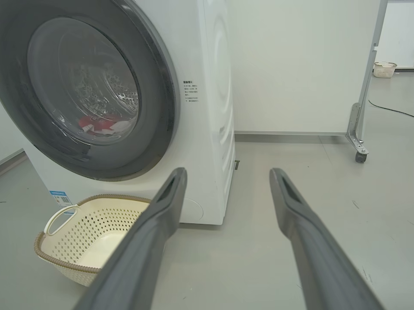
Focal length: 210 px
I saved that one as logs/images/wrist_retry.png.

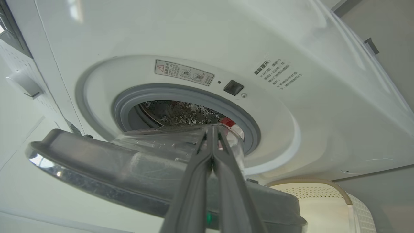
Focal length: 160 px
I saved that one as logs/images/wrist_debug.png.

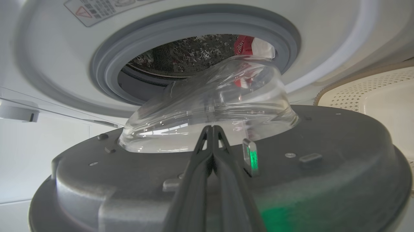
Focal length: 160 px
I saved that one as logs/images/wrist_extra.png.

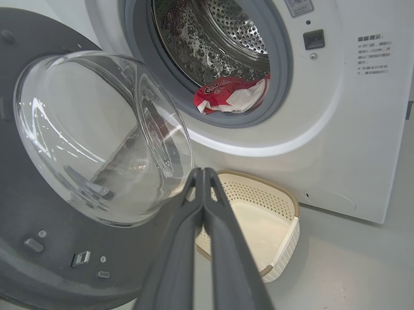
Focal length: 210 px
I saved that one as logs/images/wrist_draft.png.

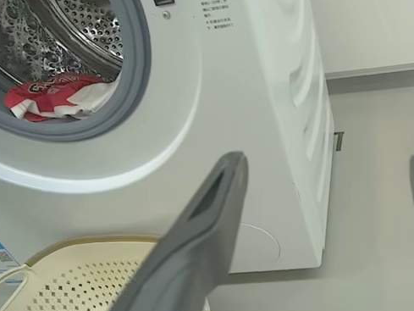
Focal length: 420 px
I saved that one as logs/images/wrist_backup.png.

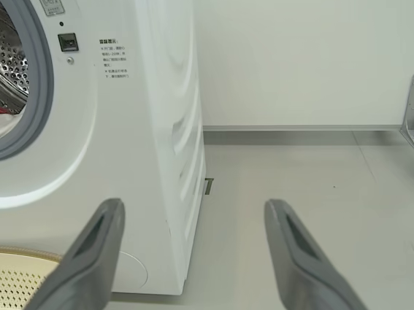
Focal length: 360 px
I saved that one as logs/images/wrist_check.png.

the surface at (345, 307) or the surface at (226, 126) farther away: surface at (226, 126)
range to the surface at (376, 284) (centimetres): 63
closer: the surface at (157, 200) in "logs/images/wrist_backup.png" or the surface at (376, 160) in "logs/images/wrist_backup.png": surface at (157, 200) in "logs/images/wrist_backup.png"
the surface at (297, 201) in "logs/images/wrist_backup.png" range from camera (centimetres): 55
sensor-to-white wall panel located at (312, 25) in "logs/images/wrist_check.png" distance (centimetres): 92
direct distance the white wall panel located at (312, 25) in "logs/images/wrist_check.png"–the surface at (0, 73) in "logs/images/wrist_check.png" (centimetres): 70
